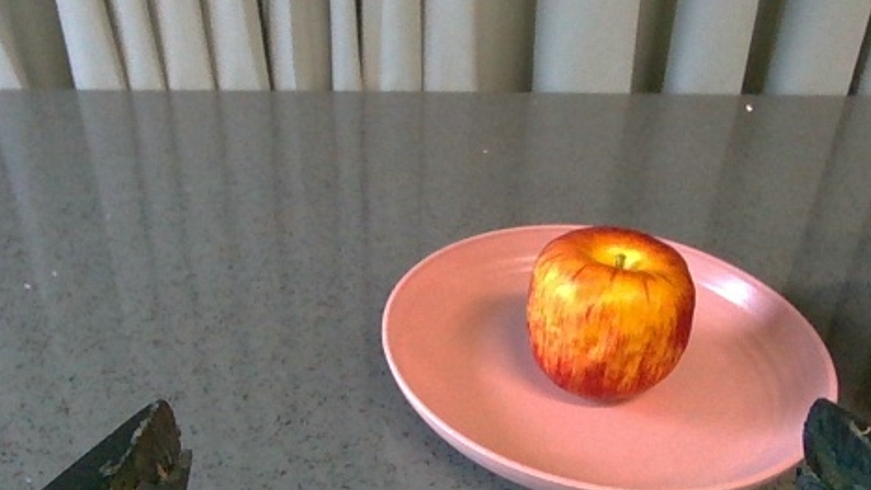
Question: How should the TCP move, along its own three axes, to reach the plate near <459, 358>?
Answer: right: 1.4 cm, down: 14.7 cm, forward: 20.0 cm

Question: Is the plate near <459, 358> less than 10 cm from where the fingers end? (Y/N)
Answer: N

